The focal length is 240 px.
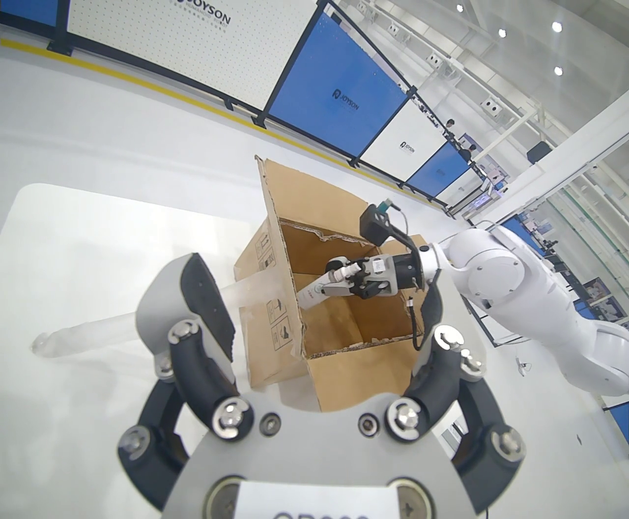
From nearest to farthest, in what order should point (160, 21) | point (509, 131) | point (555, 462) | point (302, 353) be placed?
point (302, 353), point (160, 21), point (555, 462), point (509, 131)

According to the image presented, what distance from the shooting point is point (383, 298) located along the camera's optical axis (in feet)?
1.768

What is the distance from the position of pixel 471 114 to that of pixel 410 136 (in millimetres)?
2987

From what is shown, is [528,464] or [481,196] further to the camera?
[481,196]

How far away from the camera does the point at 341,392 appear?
0.286 m

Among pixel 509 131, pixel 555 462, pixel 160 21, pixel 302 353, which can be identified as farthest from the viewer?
pixel 509 131

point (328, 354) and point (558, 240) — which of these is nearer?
point (328, 354)

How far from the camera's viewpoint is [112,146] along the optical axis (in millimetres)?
1201

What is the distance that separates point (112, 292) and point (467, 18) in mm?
7019

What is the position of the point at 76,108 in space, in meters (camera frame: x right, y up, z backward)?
(-1.343, 0.839, -1.180)

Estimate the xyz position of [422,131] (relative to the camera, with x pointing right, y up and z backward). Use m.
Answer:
(1.355, 1.678, -3.001)

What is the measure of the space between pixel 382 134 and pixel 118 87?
258.2cm

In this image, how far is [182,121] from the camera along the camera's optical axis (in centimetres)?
162.8

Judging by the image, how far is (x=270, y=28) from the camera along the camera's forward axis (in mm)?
1662

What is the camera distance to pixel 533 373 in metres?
3.029

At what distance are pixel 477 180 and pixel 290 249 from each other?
5.087 meters

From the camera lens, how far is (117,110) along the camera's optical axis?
134.1 cm

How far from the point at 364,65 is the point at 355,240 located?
238.1 cm

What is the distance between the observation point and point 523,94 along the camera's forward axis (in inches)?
167.99

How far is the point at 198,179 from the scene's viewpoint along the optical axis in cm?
144.1

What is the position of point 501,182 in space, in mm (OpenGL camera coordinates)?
(3688, 1557, -4552)

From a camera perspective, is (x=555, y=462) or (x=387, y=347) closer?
(x=387, y=347)

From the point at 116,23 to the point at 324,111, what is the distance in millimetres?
1732
